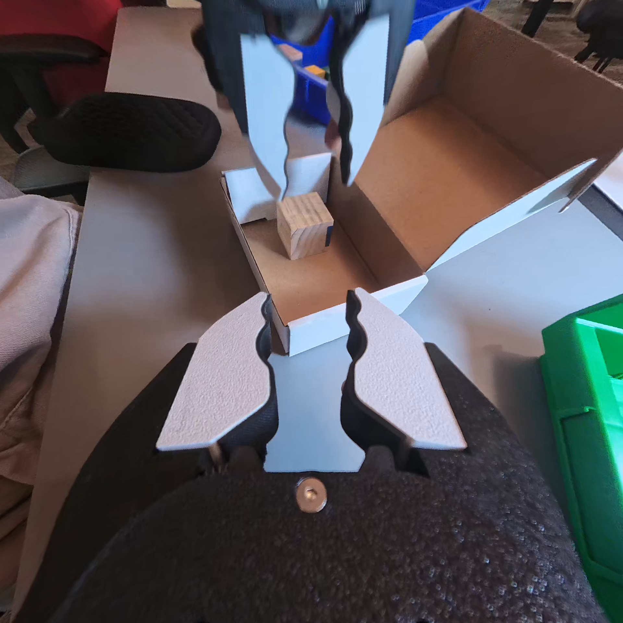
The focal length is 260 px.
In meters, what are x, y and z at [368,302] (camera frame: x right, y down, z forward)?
(0.025, -0.004, 0.116)

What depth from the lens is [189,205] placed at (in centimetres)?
27.2

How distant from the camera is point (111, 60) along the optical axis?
1.335 feet

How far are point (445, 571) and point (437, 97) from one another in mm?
309

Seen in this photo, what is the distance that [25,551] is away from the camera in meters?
0.140

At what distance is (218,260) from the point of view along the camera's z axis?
0.242 m

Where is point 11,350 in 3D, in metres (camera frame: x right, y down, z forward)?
(-0.185, 0.024, 0.161)

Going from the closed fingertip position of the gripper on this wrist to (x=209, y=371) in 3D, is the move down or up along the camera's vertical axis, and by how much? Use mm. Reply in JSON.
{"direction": "down", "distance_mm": 27}

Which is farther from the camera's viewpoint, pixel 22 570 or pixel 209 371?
pixel 22 570

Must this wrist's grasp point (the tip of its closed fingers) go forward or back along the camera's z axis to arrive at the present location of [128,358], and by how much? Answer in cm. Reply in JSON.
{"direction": "forward", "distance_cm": 4.9}

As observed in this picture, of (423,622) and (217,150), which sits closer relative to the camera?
(423,622)

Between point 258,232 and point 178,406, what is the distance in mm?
216

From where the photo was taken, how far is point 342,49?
13.6 cm

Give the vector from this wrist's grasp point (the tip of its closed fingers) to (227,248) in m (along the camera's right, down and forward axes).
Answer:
(-0.079, -0.052, 0.105)

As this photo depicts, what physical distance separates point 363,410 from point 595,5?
2.888m

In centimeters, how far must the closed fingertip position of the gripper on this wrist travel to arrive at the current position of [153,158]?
27.0

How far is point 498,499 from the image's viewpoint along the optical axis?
5.2 centimetres

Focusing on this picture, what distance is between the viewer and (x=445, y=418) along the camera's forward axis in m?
0.067

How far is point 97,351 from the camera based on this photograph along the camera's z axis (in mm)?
193

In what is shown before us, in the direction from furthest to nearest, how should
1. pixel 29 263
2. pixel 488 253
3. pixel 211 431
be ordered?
pixel 488 253, pixel 29 263, pixel 211 431

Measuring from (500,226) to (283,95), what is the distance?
14.8 cm

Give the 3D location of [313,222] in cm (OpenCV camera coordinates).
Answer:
(0.2, -7.5, 21.9)

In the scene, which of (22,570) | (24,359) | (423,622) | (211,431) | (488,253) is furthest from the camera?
(488,253)

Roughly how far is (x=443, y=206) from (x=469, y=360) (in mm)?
123

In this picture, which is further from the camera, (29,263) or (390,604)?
(29,263)

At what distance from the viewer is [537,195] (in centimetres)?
14.1

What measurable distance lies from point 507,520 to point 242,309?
0.327 ft
